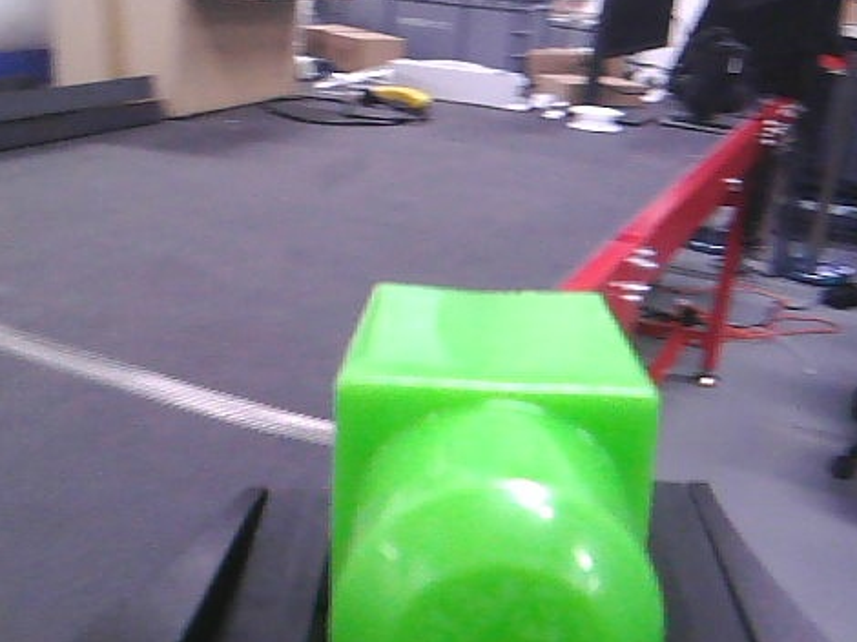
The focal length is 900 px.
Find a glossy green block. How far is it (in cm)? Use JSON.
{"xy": [495, 630], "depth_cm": 7.9}
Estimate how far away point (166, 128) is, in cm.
161.3
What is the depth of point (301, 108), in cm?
187.5
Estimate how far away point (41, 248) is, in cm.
106.0
